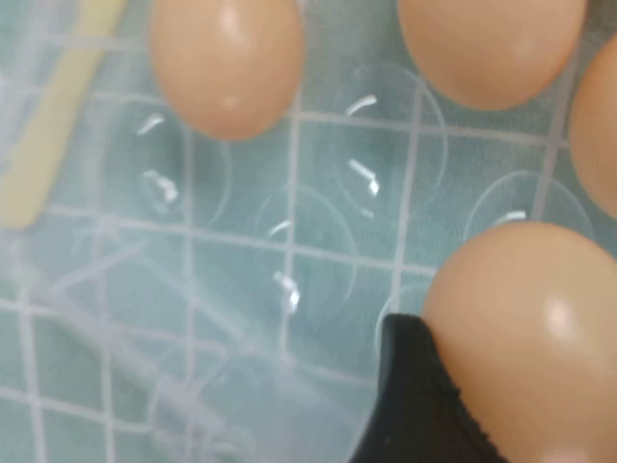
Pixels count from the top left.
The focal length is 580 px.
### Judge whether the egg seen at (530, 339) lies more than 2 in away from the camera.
yep

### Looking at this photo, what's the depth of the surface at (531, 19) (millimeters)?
131 mm

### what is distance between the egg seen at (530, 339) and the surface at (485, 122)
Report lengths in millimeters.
96 mm

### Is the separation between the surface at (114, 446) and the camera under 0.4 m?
yep

